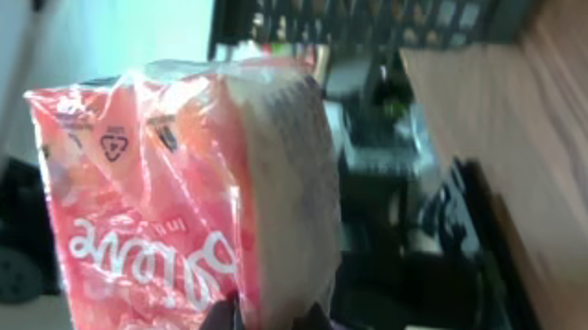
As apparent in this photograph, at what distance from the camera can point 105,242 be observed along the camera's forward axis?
111 millimetres

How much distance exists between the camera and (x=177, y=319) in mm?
106

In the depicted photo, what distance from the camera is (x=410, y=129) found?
2.46 metres

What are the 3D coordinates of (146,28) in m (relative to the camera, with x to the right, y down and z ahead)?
(-0.660, -0.608, 2.597)

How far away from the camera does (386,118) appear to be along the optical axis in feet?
8.12

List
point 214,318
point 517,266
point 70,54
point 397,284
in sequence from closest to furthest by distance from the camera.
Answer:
1. point 214,318
2. point 397,284
3. point 517,266
4. point 70,54

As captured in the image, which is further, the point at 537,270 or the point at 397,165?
the point at 397,165

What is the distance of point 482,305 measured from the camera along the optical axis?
0.48 meters

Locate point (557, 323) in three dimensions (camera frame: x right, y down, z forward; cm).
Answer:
(18.8, 11.2, 44.6)

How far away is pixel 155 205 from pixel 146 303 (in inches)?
0.74

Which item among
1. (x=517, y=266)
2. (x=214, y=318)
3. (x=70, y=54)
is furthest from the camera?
(x=70, y=54)

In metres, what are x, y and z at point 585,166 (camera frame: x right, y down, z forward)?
(0.206, 0.000, 0.432)

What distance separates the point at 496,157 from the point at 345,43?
17.7cm

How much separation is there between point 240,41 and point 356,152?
2.02m

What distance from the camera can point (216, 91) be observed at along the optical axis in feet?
0.30

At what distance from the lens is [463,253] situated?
52.7 cm

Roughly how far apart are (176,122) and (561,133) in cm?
43.1

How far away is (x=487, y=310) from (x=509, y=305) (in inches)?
0.67

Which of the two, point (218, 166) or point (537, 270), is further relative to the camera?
point (537, 270)

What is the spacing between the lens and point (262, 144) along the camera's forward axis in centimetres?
9.3

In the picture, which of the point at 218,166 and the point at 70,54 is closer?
the point at 218,166

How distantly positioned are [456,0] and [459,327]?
0.27 meters

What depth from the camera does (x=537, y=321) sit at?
46.7cm
